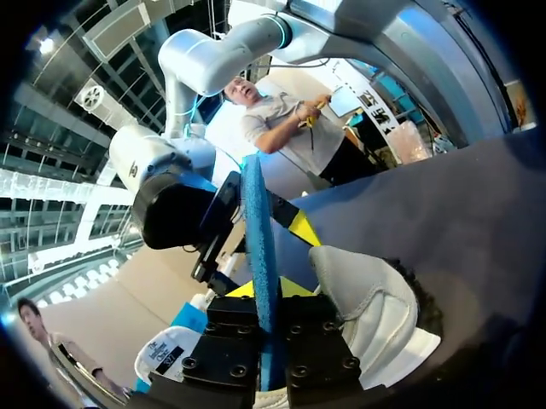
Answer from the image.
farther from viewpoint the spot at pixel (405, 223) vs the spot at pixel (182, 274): the spot at pixel (182, 274)
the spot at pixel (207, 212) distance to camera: 0.2 m
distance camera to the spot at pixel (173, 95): 0.3 m
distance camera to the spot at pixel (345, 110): 2.1 m
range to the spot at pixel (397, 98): 1.3 m
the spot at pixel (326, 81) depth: 2.0 m
